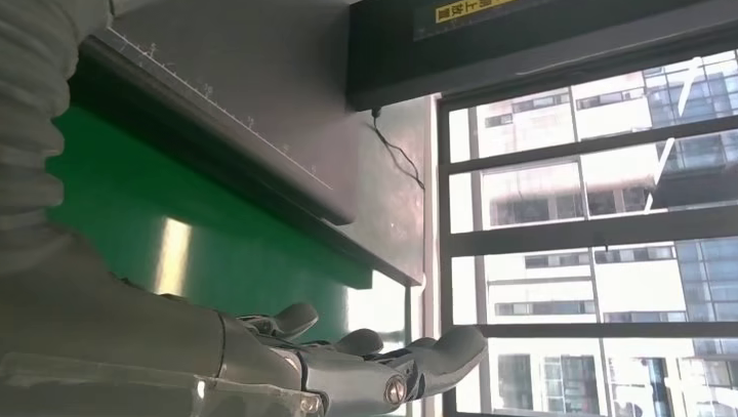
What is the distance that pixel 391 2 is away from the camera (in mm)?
561

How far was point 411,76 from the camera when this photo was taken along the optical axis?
1.681ft

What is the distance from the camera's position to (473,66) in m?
0.487

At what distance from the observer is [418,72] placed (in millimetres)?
510

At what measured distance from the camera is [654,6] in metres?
0.414

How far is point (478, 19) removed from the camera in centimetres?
49.6

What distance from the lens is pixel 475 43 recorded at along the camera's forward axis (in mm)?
490

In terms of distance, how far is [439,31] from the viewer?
515mm

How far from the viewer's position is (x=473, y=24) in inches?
19.57
